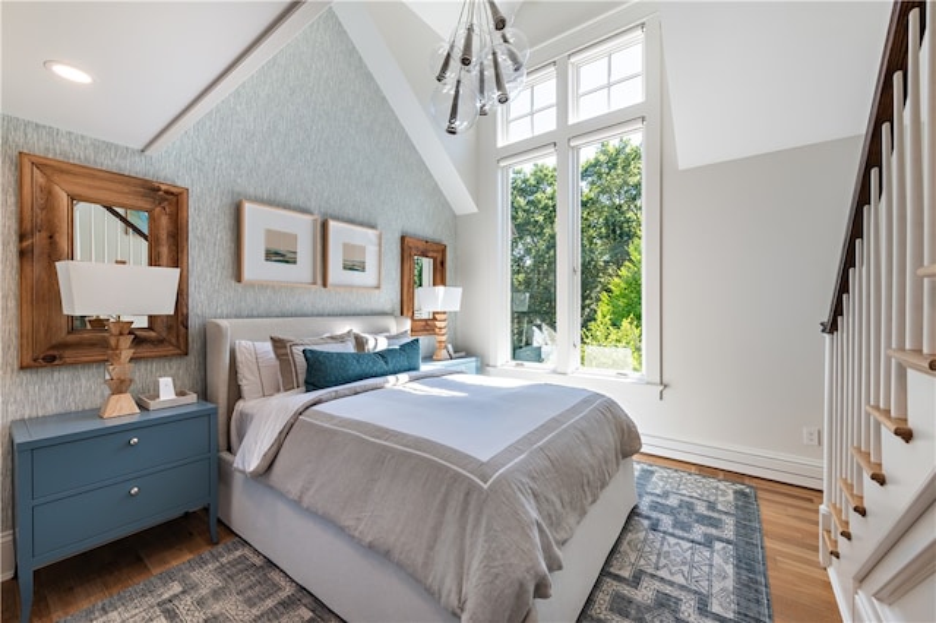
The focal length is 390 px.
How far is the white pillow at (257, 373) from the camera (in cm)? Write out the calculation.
Opposite edges: (257, 340), (257, 398)
Physical size: about 34.8 cm
Apparent size = 398 - 340 = 58 px
Distance = focal length * physical size / apparent size = 390 * 34.8 / 58 = 234.0 cm
